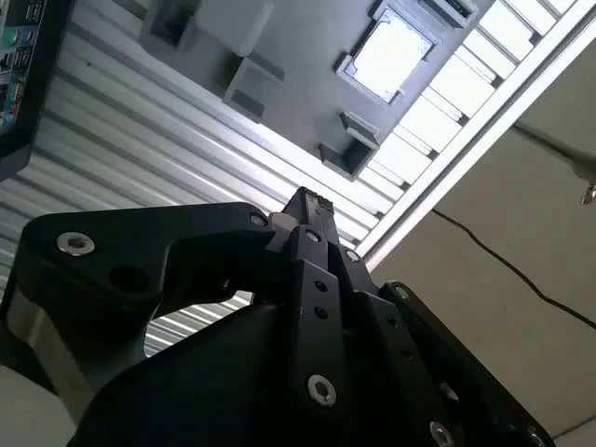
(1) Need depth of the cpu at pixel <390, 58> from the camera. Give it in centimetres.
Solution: 28.5
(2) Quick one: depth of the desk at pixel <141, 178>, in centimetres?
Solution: 35.7
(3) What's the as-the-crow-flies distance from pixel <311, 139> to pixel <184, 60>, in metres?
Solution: 0.124
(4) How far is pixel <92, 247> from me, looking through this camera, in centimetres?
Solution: 7.2
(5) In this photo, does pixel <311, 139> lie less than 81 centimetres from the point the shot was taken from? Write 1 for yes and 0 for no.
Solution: 1
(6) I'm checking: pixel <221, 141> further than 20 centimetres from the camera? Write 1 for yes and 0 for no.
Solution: 1
